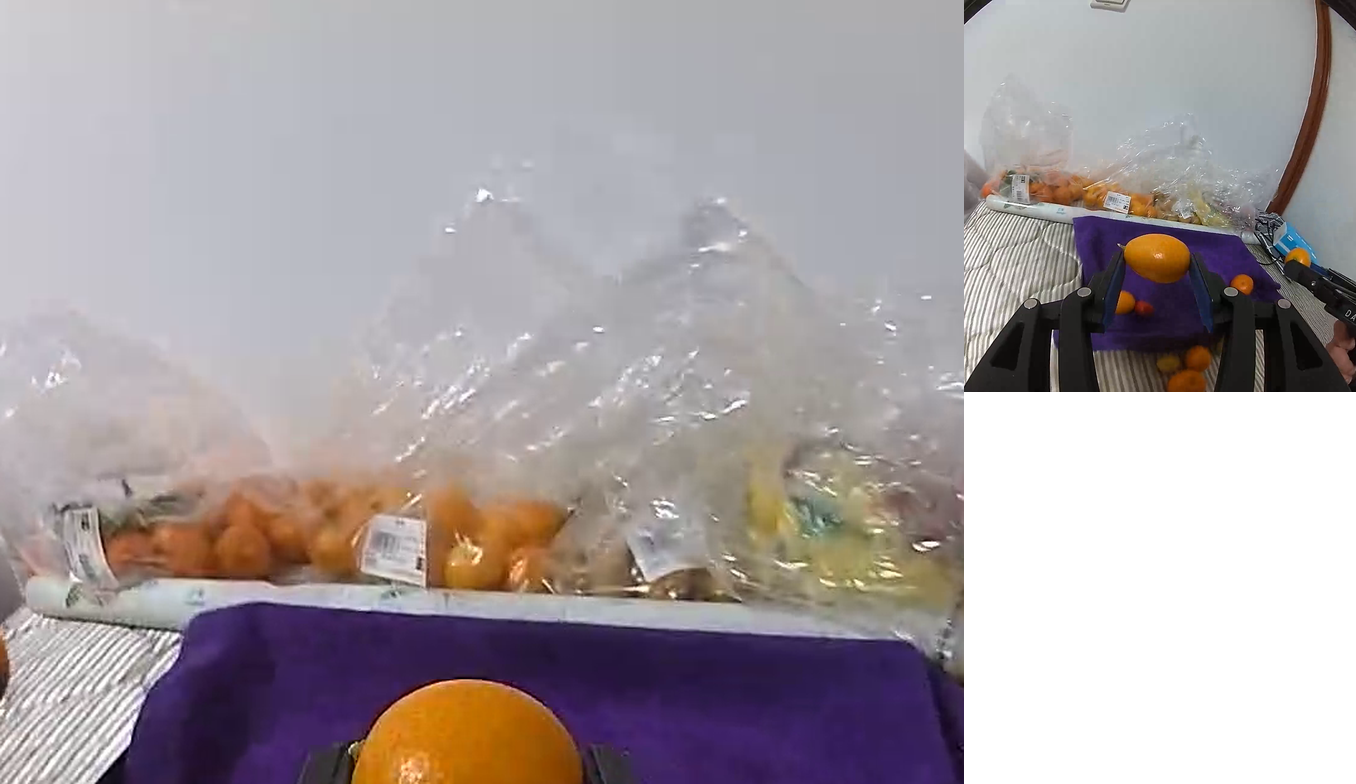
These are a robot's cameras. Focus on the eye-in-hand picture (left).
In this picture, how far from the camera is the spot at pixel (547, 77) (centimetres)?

44.7 cm

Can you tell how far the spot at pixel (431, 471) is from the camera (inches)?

18.5 in

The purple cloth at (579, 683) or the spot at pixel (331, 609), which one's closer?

The purple cloth at (579, 683)

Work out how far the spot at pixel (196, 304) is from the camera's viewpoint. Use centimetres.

55.0 cm

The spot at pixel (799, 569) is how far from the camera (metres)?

0.337 m

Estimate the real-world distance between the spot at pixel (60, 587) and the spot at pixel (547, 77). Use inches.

18.1 in

